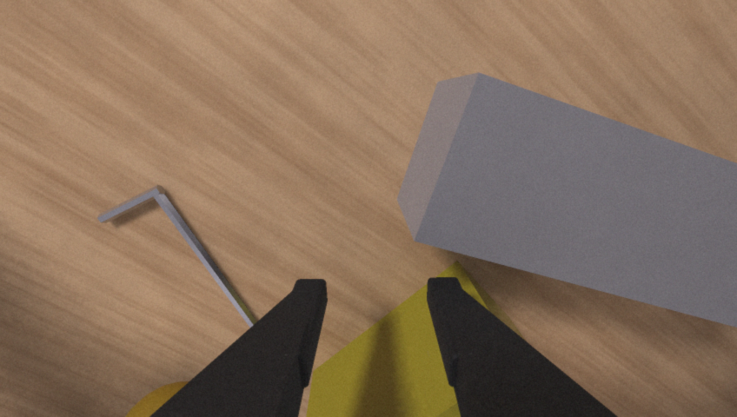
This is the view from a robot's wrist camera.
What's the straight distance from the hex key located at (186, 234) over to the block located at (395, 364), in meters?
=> 0.100 metres
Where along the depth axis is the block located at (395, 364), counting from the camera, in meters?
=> 0.122 metres
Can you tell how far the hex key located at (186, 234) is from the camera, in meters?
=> 0.130 metres
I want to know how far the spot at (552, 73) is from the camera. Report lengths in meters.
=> 0.118 metres
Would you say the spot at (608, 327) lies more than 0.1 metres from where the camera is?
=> yep
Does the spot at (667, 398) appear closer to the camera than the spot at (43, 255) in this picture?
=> nope
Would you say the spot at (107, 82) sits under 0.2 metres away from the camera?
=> yep
